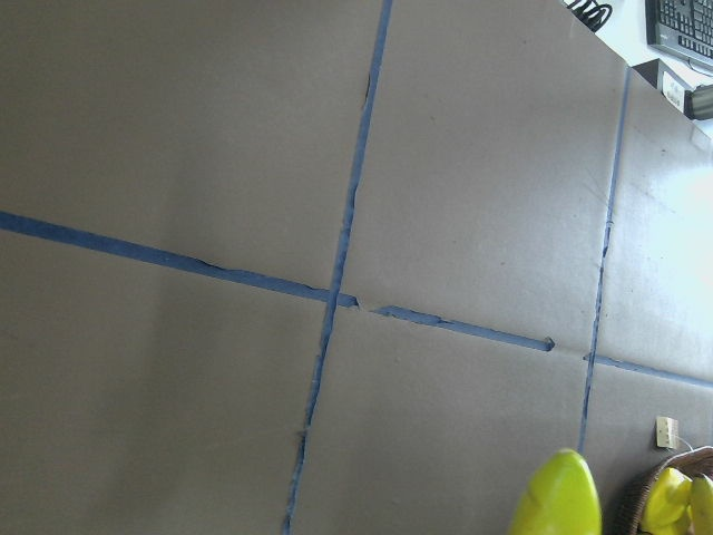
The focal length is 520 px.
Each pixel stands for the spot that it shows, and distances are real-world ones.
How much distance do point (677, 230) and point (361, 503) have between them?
2.136ft

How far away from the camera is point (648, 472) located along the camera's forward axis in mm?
671

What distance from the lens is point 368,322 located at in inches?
17.37

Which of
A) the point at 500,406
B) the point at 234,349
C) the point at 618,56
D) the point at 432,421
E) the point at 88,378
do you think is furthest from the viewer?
the point at 618,56

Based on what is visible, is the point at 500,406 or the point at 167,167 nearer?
the point at 167,167

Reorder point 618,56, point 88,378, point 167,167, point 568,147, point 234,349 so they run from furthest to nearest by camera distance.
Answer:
point 618,56
point 568,147
point 234,349
point 167,167
point 88,378

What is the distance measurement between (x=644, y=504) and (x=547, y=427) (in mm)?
182

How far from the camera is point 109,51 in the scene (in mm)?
325

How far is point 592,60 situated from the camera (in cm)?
65.1

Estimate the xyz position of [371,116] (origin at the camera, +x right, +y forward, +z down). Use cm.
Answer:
(1.2, 44.5, -13.2)

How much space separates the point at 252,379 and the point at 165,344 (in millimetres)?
69

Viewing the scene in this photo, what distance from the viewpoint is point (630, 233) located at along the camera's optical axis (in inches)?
27.59

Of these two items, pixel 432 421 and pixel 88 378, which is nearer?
pixel 88 378

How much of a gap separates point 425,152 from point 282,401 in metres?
0.257

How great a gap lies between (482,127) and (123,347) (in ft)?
1.290

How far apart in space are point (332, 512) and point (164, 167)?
295 millimetres

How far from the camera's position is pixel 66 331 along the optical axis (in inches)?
12.20

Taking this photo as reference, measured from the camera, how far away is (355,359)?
43.4 centimetres

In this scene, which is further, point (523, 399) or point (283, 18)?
point (523, 399)

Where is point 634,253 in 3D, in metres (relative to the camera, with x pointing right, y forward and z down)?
(0.380, 0.709, -0.023)

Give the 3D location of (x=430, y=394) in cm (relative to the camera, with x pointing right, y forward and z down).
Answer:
(6.8, 48.3, 11.5)

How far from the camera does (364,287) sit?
440mm

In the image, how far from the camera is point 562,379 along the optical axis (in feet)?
1.989
